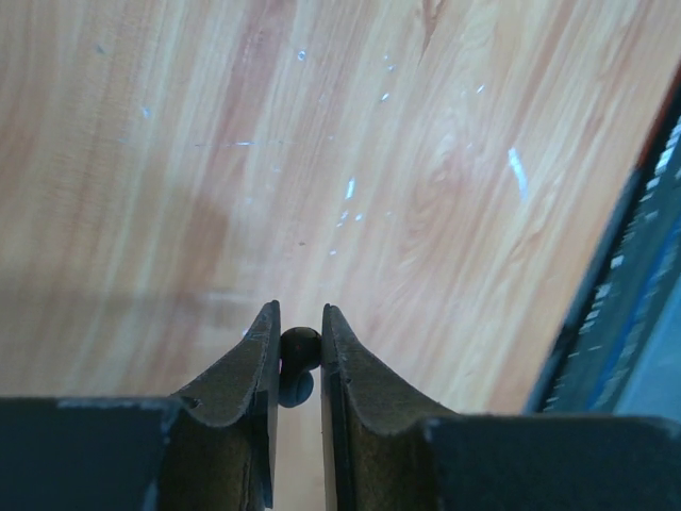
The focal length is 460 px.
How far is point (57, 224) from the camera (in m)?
0.136
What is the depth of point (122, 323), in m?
0.156
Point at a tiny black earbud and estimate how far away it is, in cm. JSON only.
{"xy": [301, 348], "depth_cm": 13.8}
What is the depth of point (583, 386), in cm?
36.6
